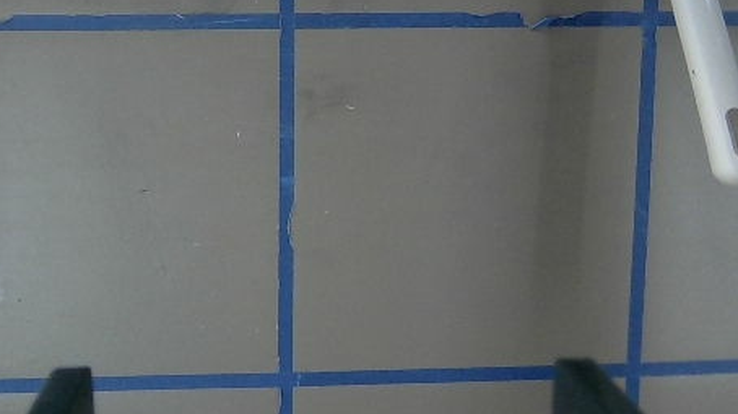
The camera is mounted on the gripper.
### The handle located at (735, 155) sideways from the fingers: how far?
right by 24.4 cm

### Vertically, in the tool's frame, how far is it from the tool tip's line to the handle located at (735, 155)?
up by 0.7 cm

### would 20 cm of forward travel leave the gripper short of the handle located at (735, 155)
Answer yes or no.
yes

